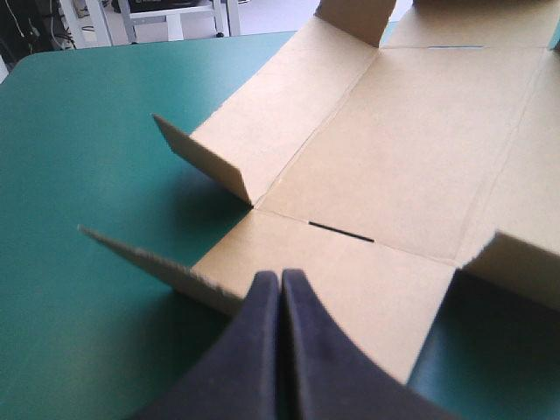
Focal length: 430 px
the box at pixel (x=411, y=149) forward separation from the fingertips along the gripper's pointing direction = 27 centimeters
L/R of the box at pixel (x=411, y=149) w.r.t. gripper = right
the sheet at pixel (x=306, y=184) lateral displacement from the jaws = right 3 centimeters
